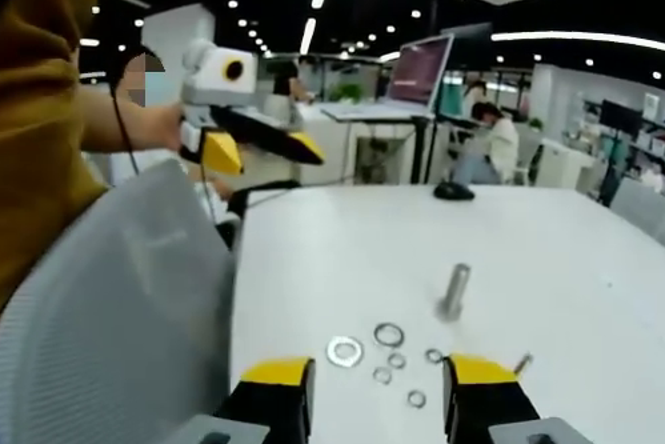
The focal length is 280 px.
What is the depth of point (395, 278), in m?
0.367
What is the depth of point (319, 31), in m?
4.066
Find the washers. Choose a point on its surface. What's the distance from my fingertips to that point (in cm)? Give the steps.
Where the fingertips would meet: pixel (375, 362), depth ≈ 12.5 cm
Washers: pixel (343, 350), depth ≈ 25.8 cm
Ahead = object depth − fingertip depth = 25.8 − 12.5 = 13.3 cm
Right of the fingertips ≈ -2.8 cm
Down from the fingertips ≈ 5.1 cm
Distance = √(ahead² + right² + down²) = √(13.3² + (-2.8)² + 5.1²) = 14.5 cm
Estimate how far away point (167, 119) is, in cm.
25.3
